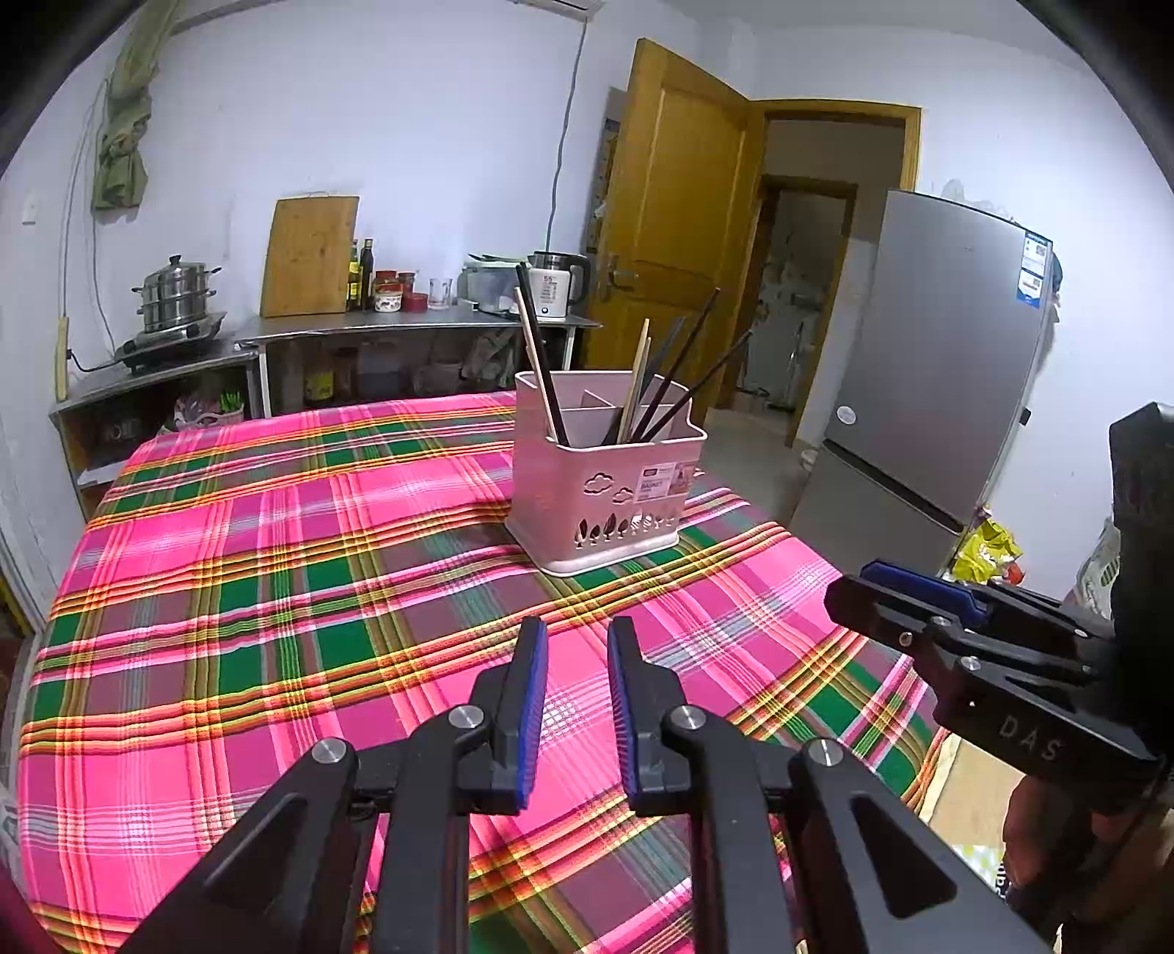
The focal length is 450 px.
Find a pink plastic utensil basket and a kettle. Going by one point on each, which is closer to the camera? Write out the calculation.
Pink plastic utensil basket: at (588, 505), depth ~ 34.2 cm
Kettle: at (552, 269), depth ~ 132.0 cm
Compare the depths: 34.2 < 132.0
Closer: pink plastic utensil basket
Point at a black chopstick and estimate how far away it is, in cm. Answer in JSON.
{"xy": [544, 369], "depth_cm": 30.2}
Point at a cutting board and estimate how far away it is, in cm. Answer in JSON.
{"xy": [312, 233], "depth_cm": 112.4}
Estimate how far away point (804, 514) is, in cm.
124.2
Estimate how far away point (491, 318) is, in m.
1.367
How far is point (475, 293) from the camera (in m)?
1.514
